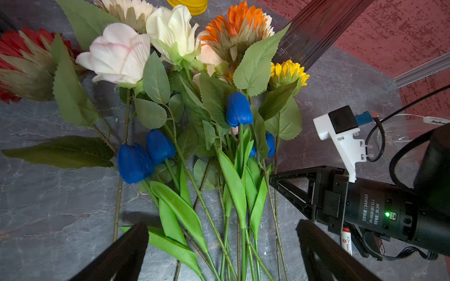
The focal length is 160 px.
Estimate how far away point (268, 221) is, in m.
0.27
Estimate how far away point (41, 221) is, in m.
0.17
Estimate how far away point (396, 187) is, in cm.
18.2
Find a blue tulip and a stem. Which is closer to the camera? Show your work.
Blue tulip: at (136, 167), depth ≈ 17.7 cm
Stem: at (175, 143), depth ≈ 21.8 cm
Comparison: 17.7 < 21.8
Answer: blue tulip
